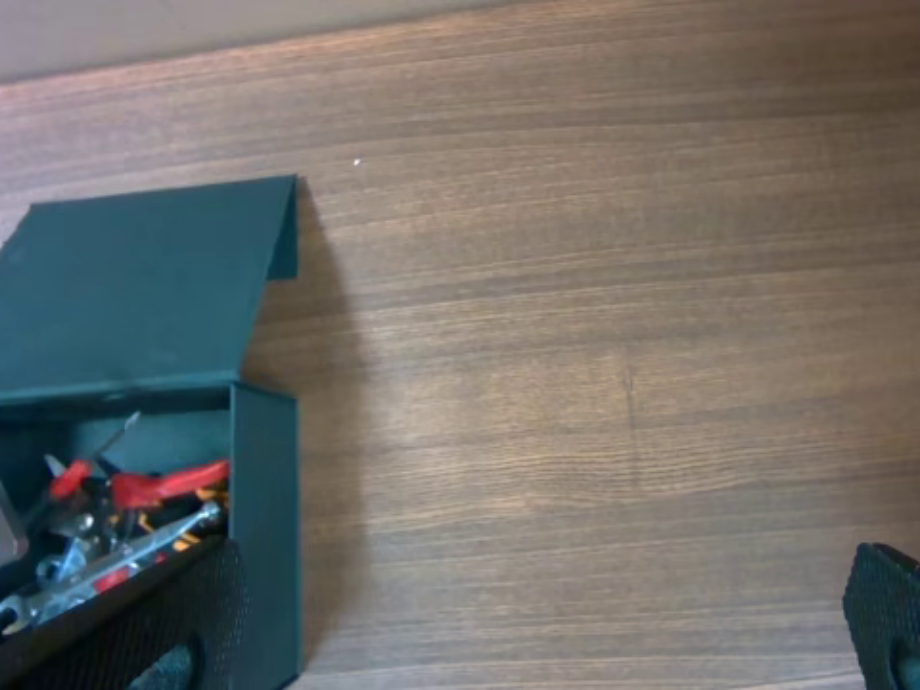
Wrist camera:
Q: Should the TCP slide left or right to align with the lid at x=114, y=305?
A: left
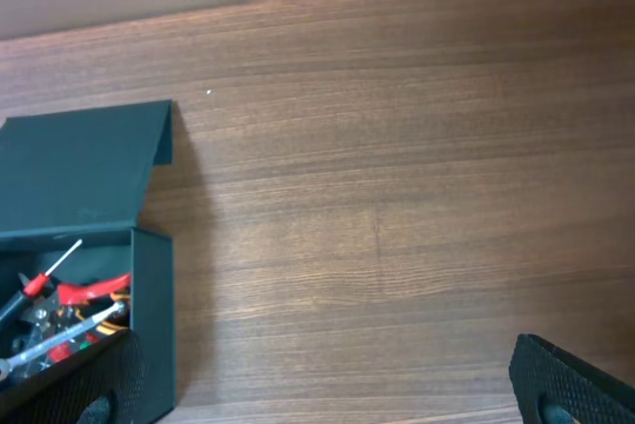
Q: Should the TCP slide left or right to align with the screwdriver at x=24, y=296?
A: left
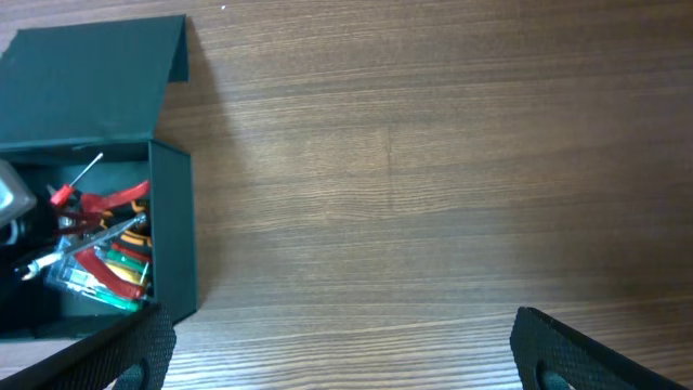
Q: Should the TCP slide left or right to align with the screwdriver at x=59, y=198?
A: left
